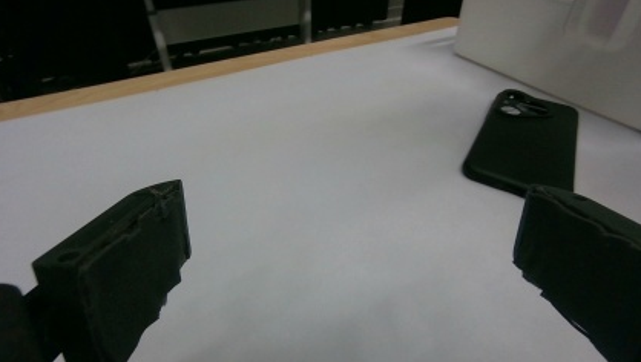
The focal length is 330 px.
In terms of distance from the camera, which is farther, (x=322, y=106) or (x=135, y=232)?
(x=322, y=106)

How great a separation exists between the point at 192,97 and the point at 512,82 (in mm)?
373

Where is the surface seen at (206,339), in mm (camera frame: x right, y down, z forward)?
(-57, 79, 164)

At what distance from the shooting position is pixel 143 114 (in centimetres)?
32.9

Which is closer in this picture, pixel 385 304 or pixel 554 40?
pixel 385 304

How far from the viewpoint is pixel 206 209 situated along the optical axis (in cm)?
23.2

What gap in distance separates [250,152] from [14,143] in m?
0.206

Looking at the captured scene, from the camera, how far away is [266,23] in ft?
5.674

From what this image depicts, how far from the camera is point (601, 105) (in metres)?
0.332

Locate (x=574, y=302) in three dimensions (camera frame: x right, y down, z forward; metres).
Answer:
(0.058, 0.028, 0.075)

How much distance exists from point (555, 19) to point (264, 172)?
334 mm

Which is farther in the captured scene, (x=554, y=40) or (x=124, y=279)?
(x=554, y=40)

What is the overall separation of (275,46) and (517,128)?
6.868 feet

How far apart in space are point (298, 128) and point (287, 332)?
192 mm

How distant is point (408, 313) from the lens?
0.578 ft

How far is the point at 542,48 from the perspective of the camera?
359mm

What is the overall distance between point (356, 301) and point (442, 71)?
13.38 inches

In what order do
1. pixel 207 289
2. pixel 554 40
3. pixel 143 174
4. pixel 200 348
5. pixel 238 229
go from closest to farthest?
pixel 200 348 → pixel 207 289 → pixel 238 229 → pixel 143 174 → pixel 554 40

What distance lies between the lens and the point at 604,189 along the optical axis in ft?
0.836

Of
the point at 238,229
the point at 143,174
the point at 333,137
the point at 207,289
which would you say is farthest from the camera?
the point at 333,137

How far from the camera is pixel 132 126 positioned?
31.1cm

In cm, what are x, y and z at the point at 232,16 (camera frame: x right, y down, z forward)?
(-42.7, -79.9, 160.9)

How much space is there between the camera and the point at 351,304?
18.0 centimetres
